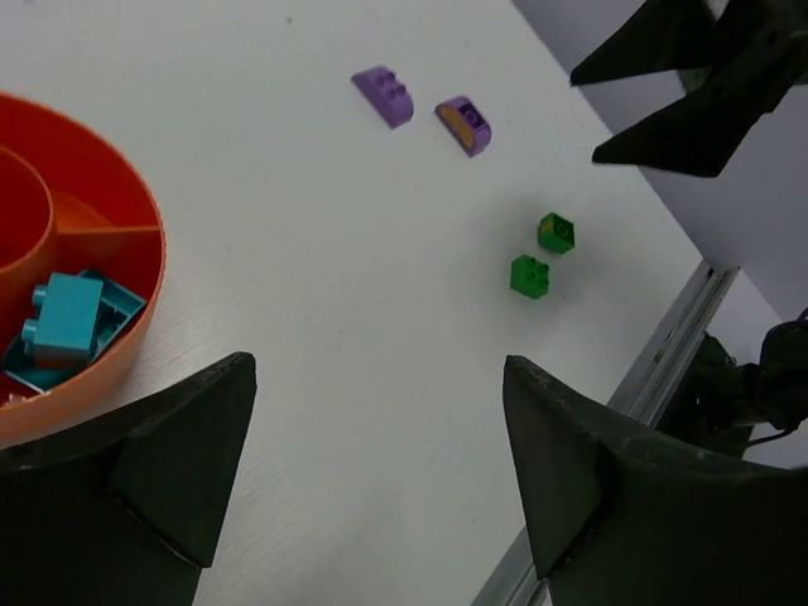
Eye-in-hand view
Question: Looking at this photo, which side of the purple brick located at (388, 95) holds the green lego located at (528, 272), left or right?
Answer: Right.

Question: If the purple brick located at (388, 95) slid into the green lego located at (528, 272), which way would the green lego located at (528, 272) get knocked from the camera's view, left or right?
Answer: Right.

